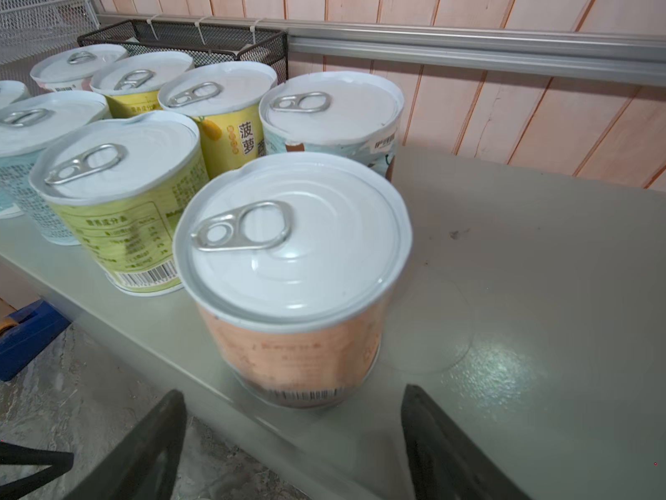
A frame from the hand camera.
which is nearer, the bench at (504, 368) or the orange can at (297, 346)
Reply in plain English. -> The orange can.
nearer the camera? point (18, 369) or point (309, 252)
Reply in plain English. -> Pretty sure it's point (309, 252).
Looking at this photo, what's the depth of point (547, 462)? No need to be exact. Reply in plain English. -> Approximately 109 millimetres.
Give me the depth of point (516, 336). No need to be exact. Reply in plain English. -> 138 millimetres from the camera.
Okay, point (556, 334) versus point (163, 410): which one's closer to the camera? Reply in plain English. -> I'd say point (163, 410).
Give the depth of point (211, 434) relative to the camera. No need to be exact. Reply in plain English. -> I'd say 392 millimetres.
